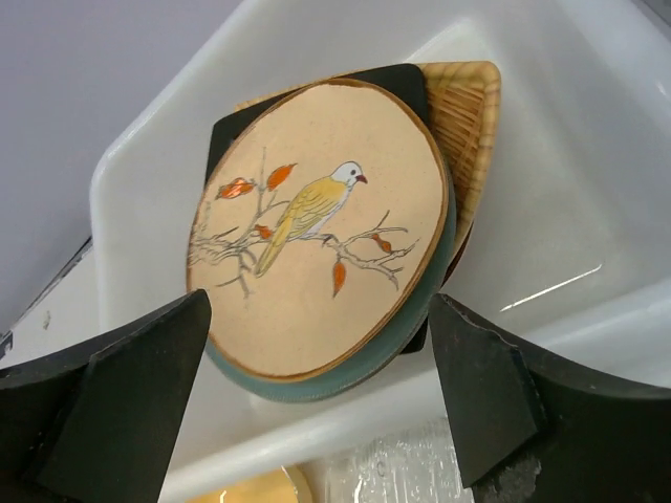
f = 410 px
deeper object, the bird @ 315,225 vs the teal plate @ 345,373 = the bird
camera depth of the black-rimmed plate @ 388,79 = 27.5 cm
proximity winner pixel 104,84 vs the woven tray @ 468,115 = the woven tray @ 468,115
pixel 113,447 z-depth = 8.8 cm
farther item, pixel 250,363 vs pixel 44,298 = pixel 44,298
range the bird @ 315,225 to the woven tray @ 468,115 = 11.7 cm
pixel 548,279 depth value = 26.2 cm
pixel 63,19 z distance from camera = 40.9 cm
